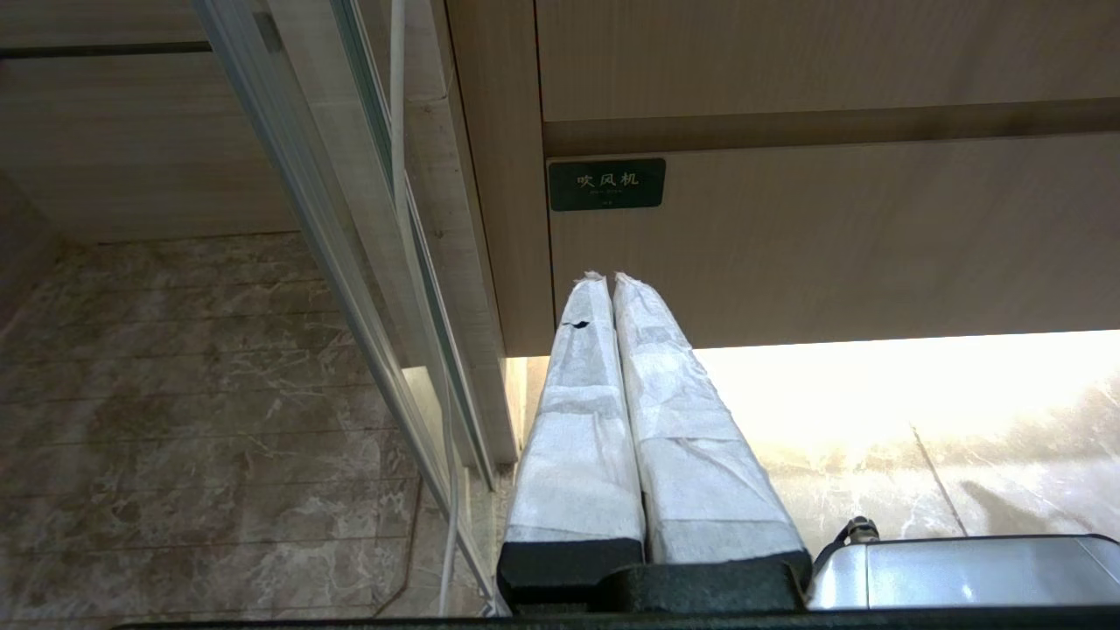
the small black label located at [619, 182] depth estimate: 48.7 cm.
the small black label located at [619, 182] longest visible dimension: 9.9 cm.
